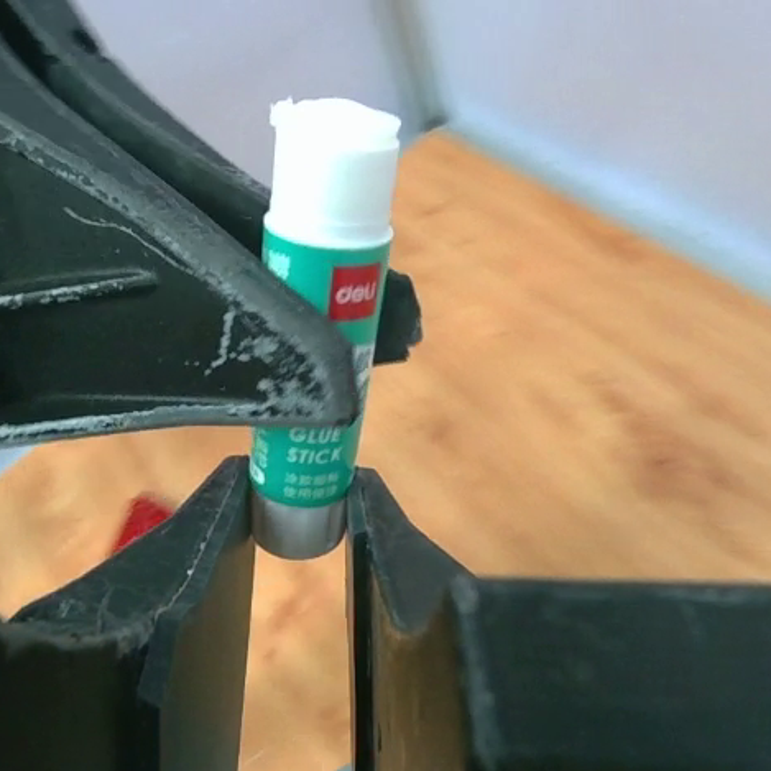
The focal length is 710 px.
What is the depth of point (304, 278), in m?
0.105
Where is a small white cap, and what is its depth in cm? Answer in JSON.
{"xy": [334, 135], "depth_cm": 9.7}
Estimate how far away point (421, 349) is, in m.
0.604
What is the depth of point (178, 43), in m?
0.625
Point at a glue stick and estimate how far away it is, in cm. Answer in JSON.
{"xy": [329, 230], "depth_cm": 10.1}
